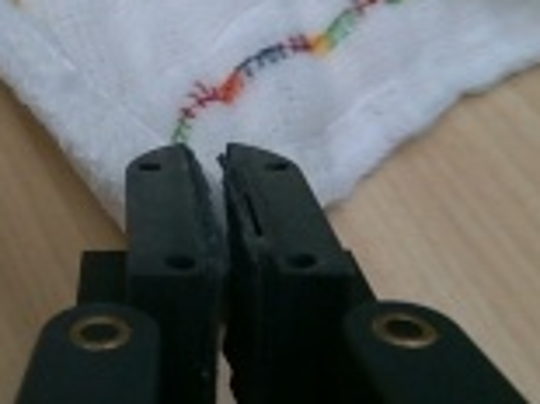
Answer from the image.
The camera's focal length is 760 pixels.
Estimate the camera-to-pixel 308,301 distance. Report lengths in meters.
approx. 0.076 meters
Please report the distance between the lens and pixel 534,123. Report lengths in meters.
approx. 0.175 meters
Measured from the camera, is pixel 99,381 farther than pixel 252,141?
no
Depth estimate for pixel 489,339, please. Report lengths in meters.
approx. 0.149 meters
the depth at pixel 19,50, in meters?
approx. 0.131 meters
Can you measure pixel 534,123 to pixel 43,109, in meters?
approx. 0.107 meters
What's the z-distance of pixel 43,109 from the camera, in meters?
approx. 0.128 meters
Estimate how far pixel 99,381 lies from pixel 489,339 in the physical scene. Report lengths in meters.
approx. 0.103 meters
